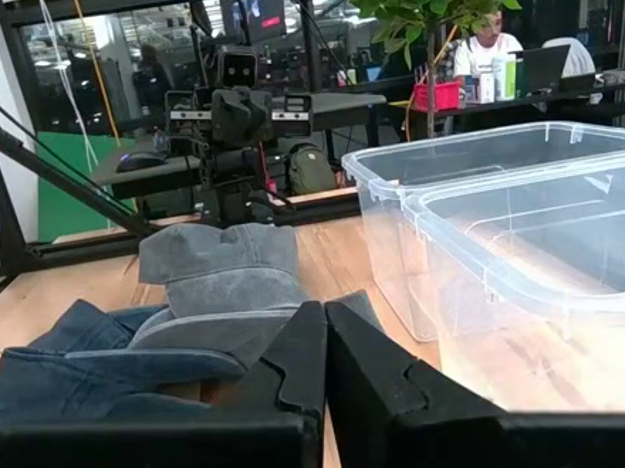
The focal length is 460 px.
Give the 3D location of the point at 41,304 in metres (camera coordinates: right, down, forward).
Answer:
(-0.368, 0.096, 0.604)

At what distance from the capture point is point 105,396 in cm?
32.3

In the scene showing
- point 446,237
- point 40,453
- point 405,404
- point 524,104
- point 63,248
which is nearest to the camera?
point 40,453

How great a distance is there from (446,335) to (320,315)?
0.322m

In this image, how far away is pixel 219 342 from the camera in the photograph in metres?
0.333

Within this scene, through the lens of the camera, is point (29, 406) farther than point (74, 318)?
No

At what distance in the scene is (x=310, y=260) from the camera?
0.635 meters

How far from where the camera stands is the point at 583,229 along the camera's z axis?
0.418 meters

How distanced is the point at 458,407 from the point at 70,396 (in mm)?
326

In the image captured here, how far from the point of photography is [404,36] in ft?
2.171

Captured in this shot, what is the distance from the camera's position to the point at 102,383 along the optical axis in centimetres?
32.0

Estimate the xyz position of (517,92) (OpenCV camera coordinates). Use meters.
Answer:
(1.104, -0.762, 2.560)

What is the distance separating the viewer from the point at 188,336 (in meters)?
0.333

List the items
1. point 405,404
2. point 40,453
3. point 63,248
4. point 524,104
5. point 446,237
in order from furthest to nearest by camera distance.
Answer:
point 524,104 > point 63,248 > point 446,237 > point 405,404 > point 40,453

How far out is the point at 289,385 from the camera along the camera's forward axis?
6.5 cm

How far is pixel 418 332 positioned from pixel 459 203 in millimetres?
125

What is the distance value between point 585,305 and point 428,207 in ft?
0.582

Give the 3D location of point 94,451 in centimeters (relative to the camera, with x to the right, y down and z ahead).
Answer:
(-1.6, 1.6, 3.3)

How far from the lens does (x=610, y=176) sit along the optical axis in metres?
0.403

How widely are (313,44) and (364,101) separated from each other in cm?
57.9

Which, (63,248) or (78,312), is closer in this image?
(78,312)

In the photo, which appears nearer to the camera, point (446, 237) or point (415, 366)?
point (415, 366)

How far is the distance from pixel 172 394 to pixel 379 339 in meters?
0.301
